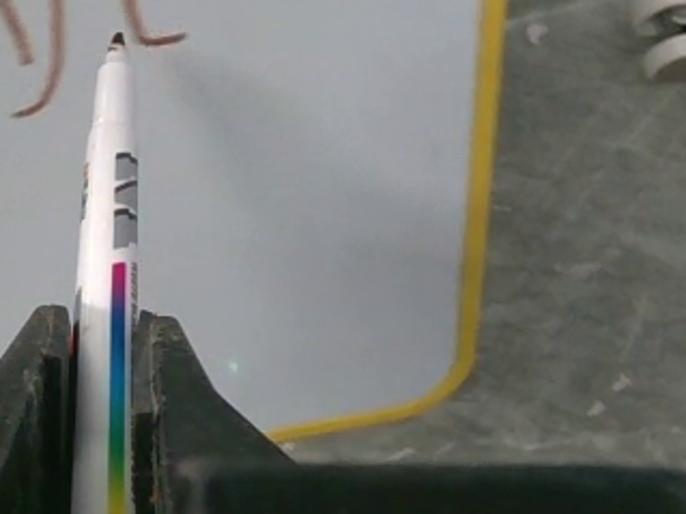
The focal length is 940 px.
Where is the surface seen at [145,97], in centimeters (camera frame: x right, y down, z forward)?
(-5.1, -4.1, 23.3)

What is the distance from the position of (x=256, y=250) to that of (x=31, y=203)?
0.07 m

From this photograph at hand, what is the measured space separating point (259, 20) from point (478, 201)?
9.1 centimetres

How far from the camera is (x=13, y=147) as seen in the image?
231mm

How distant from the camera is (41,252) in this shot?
0.25 metres

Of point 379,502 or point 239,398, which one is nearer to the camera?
point 379,502

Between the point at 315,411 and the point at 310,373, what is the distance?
1.8 cm

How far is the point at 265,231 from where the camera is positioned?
0.886 ft

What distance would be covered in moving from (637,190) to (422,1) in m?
0.20

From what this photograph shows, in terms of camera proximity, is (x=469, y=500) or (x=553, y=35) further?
(x=553, y=35)

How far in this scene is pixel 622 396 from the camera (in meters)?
0.38

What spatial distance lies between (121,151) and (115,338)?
0.149ft

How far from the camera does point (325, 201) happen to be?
269 mm

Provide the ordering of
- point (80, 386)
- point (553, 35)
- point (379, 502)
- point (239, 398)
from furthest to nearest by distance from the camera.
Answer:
1. point (553, 35)
2. point (239, 398)
3. point (80, 386)
4. point (379, 502)

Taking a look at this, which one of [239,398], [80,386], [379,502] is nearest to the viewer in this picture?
[379,502]

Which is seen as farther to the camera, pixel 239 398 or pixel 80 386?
pixel 239 398

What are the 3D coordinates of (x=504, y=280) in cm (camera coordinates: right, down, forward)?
(6.0, 0.9, 38.6)

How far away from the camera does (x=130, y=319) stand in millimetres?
138

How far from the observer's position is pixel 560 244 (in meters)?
0.39

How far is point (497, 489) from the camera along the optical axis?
0.120 feet

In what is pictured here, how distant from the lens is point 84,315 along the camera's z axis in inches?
5.41

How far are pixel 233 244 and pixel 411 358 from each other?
8.1cm

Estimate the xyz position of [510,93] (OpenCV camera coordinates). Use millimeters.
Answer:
(67, -68, 407)
